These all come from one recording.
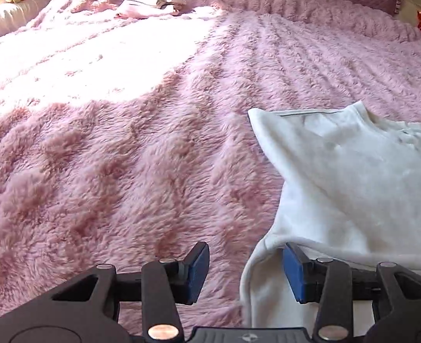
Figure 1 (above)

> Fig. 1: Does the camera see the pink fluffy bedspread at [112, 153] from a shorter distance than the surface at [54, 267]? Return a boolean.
false
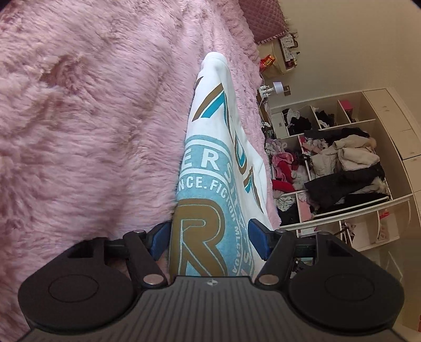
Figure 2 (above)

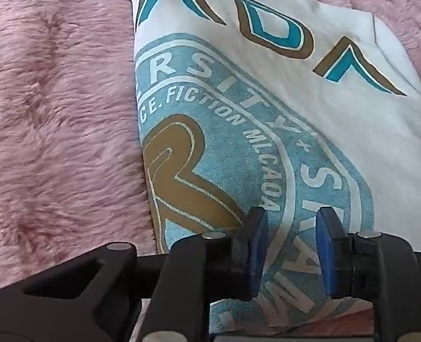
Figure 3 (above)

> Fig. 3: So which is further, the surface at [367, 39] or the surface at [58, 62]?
surface at [367, 39]
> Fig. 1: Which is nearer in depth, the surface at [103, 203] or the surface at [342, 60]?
surface at [103, 203]
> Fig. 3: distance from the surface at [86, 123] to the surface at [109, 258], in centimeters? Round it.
13
